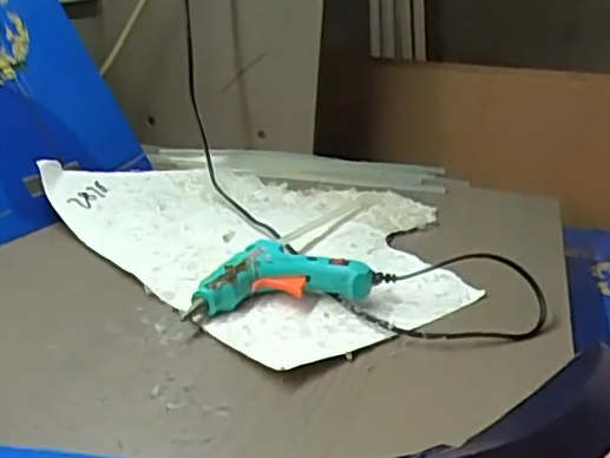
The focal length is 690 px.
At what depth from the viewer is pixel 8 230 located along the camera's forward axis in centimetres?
61.5

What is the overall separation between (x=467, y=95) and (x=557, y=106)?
0.136m

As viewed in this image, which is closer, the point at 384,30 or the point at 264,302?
the point at 264,302

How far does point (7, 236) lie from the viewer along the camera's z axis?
0.613m

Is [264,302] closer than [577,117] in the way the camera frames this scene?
Yes

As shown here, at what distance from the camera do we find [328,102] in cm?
100.6

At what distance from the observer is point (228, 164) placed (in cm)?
86.1

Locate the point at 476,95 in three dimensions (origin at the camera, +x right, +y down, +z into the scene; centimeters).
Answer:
(25.9, -20.3, 105.7)

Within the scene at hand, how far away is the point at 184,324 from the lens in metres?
0.480

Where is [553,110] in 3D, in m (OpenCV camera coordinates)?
(0.375, -0.179, 1.054)

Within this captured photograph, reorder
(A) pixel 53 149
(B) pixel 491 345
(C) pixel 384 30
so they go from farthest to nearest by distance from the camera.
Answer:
(C) pixel 384 30 → (A) pixel 53 149 → (B) pixel 491 345

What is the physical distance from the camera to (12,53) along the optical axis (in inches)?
27.66

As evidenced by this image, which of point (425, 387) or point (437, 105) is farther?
point (437, 105)

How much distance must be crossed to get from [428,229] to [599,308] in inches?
7.51

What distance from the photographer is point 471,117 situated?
1040 millimetres

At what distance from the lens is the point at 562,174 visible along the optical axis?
44.29 inches

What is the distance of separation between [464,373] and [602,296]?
0.343 metres

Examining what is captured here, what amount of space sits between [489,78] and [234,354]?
773 mm

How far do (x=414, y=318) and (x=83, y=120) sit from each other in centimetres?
42.8

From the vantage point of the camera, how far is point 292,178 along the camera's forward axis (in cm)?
83.0

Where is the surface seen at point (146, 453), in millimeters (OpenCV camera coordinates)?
(-81, 116, 353)

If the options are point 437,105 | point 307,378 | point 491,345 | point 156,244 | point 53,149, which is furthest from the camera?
point 437,105

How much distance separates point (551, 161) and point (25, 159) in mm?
795
